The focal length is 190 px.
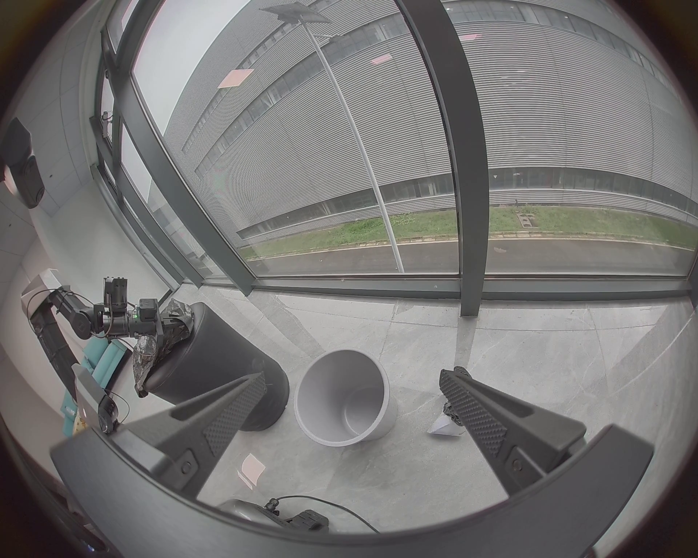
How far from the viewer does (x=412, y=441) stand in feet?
1.34

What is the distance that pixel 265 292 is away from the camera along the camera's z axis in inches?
51.25

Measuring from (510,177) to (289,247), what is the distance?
980 millimetres

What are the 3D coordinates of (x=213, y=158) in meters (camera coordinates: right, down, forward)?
(-0.657, -0.584, 0.696)

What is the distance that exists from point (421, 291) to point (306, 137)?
0.70m

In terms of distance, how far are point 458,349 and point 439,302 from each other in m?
0.21

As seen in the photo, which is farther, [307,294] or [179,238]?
[179,238]

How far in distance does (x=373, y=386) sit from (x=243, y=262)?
49.72 inches

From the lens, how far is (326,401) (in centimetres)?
48.8

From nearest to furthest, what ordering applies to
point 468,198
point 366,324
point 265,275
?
1. point 468,198
2. point 366,324
3. point 265,275

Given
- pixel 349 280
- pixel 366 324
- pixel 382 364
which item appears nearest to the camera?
pixel 382 364

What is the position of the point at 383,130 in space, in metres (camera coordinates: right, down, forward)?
(0.095, -0.412, 0.434)

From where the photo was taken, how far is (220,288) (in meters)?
1.81

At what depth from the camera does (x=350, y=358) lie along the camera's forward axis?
1.518 ft

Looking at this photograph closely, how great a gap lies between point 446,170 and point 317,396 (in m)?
0.72

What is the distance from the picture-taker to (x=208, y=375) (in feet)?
1.28

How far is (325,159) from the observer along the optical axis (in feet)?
1.83

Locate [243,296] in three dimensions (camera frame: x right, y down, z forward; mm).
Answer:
(-866, 140, 1421)

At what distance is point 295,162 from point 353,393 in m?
0.82

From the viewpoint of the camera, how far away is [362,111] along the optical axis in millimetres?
413

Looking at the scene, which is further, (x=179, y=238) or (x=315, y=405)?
(x=179, y=238)

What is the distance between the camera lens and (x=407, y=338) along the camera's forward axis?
25.91 inches
